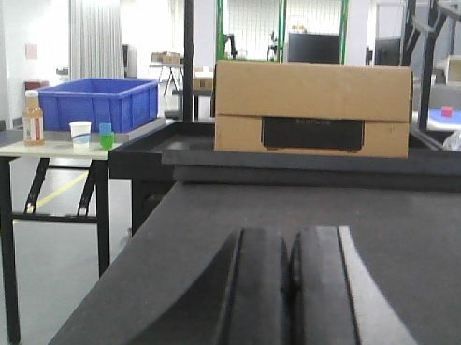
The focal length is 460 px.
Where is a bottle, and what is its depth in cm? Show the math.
Location: (33, 113)
Edge pixels: (33, 90), (33, 145)
Span in pixels = 145 - 90 = 55 px
Physical span ~ 20.0 cm
Depth = focal length * physical span / span in pixels = 460 * 20.0 / 55 = 167.3 cm
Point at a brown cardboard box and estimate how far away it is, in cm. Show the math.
Location: (330, 95)
Edge pixels: (216, 105), (409, 112)
Span in pixels = sqrt((409 - 216)**2 + (112 - 105)**2) = 193 px
Physical span ~ 46.3 cm
Depth = focal length * physical span / span in pixels = 460 * 46.3 / 193 = 110.4 cm
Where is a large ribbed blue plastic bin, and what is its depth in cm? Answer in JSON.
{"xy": [126, 104], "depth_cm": 174.8}
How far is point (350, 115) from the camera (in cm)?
110.9
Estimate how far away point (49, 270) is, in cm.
239.9
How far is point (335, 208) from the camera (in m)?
0.961
